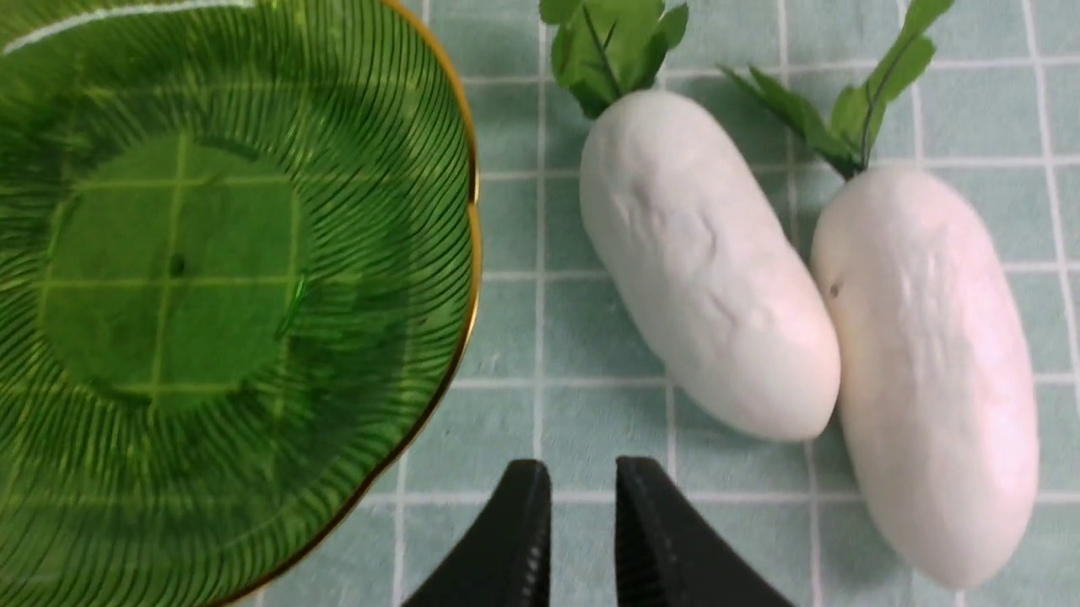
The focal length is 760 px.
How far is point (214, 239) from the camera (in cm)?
29.9
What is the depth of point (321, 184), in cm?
30.1
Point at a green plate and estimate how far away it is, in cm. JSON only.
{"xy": [241, 184], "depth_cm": 30.4}
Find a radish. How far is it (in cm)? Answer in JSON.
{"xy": [939, 414], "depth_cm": 22.9}
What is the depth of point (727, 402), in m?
0.247
